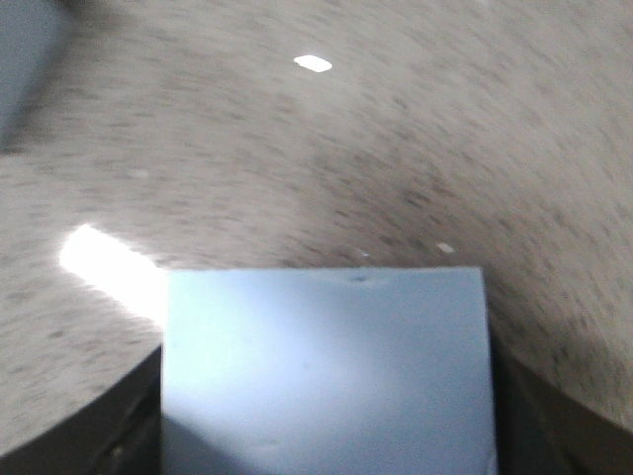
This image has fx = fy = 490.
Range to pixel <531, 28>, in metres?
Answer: about 0.184 metres
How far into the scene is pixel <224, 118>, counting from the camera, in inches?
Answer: about 7.1 inches
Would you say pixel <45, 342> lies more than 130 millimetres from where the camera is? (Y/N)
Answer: Y
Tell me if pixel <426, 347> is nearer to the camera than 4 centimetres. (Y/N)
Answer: N
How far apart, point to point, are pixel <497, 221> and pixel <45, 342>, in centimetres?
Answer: about 16.8 centimetres
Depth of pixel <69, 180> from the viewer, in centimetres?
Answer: about 17.9 centimetres
